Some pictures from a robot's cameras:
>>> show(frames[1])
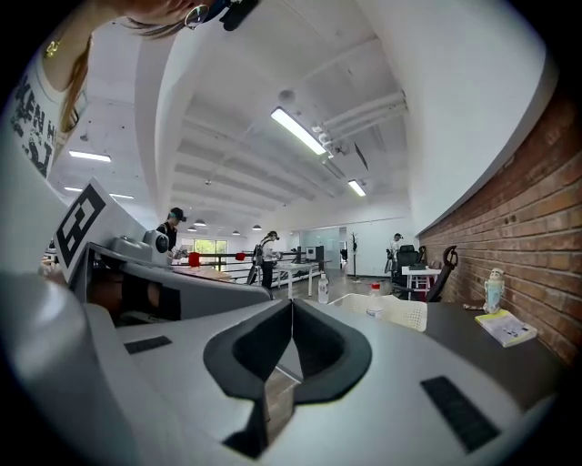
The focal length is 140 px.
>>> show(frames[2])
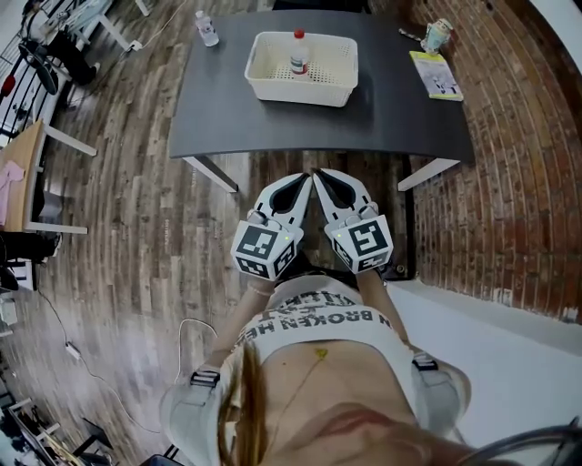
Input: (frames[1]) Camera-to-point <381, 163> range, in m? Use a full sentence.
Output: Point <381, 163> sits 2.93 m from the camera.
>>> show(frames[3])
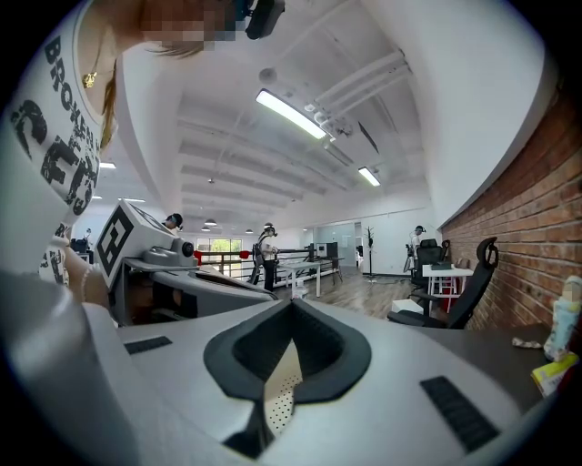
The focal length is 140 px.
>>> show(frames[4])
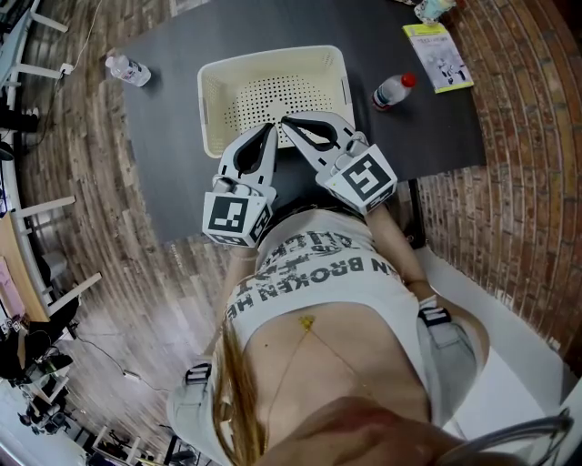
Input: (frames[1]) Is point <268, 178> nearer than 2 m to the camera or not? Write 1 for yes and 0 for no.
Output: 0
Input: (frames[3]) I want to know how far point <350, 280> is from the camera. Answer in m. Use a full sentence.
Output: Along the camera's viewing axis, point <350, 280> is 4.18 m out.
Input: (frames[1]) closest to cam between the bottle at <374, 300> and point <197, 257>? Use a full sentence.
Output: Of the bottle at <374, 300> and point <197, 257>, nearest the camera position is the bottle at <374, 300>.
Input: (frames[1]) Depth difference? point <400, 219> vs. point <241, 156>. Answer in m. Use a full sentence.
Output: Relative to the camera, point <400, 219> is deeper than point <241, 156> by 0.60 m.
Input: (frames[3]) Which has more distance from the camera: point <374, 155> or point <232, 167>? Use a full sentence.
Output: Checking point <232, 167> against point <374, 155>, the farther from the camera turns out to be point <232, 167>.
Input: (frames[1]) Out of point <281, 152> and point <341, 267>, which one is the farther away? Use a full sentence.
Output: Seen from the camera, of point <281, 152> and point <341, 267> the further one is point <341, 267>.
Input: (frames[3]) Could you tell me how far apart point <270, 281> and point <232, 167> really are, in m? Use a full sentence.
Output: The Euclidean distance from point <270, 281> to point <232, 167> measures 3.58 m.
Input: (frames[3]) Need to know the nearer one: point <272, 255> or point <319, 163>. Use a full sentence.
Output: Comparing point <272, 255> and point <319, 163>, the smaller distance from the camera belongs to point <272, 255>.
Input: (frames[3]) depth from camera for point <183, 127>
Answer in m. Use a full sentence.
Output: Point <183, 127> sits 2.07 m from the camera.
